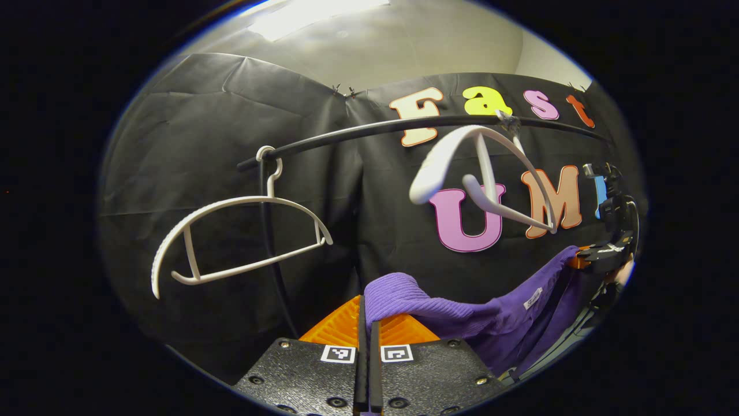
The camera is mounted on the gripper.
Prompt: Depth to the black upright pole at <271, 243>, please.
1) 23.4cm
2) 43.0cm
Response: 1) 23.4cm

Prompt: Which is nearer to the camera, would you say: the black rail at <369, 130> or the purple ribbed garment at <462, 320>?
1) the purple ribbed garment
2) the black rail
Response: 1) the purple ribbed garment

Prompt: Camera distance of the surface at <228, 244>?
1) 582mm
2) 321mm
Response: 2) 321mm

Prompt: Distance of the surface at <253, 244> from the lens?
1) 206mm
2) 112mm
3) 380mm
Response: 3) 380mm

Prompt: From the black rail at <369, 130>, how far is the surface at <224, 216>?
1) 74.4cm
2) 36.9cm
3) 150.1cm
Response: 2) 36.9cm

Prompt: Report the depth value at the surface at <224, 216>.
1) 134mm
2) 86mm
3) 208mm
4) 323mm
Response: 4) 323mm

